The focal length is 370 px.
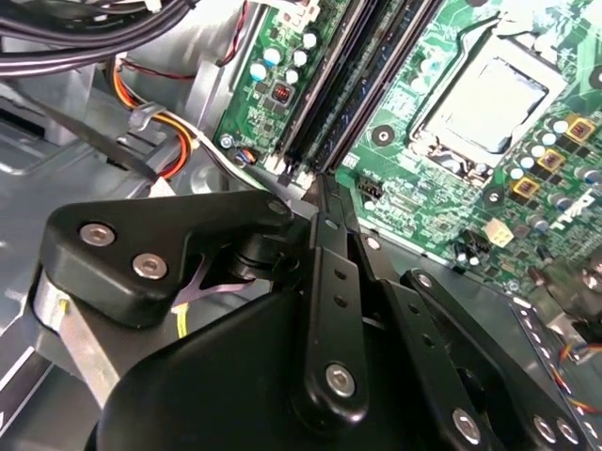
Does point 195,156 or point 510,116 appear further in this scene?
point 195,156

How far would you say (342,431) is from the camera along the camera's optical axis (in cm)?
5.9

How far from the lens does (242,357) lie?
0.217 ft

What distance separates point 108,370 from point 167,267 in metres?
0.021

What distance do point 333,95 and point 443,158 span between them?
0.226 feet

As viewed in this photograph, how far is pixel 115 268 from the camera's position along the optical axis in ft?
0.222

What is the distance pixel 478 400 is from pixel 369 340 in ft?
0.107

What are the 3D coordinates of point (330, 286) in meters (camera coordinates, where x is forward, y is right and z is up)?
(0.086, 0.007, -0.015)

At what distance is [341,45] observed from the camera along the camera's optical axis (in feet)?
0.541

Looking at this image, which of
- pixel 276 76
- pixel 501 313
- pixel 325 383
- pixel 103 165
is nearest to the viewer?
pixel 325 383

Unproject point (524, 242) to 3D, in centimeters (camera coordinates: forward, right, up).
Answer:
(22.8, 13.9, -1.3)

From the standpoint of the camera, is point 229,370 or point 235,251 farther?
point 235,251

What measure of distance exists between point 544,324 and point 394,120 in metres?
0.163

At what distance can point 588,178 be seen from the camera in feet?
0.641

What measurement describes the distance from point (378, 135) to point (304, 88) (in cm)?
4.8

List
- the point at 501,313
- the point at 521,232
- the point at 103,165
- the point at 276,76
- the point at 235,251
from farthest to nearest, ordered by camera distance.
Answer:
the point at 501,313, the point at 521,232, the point at 276,76, the point at 103,165, the point at 235,251

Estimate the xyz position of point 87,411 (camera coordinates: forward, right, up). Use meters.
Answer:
(0.170, -0.098, -0.087)

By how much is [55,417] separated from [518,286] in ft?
0.884

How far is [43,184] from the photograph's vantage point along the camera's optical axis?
5.01 inches

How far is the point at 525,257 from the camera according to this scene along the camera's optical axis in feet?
0.767

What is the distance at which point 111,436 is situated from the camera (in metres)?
0.048

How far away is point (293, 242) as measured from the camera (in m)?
0.112

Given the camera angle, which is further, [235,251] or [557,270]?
[557,270]
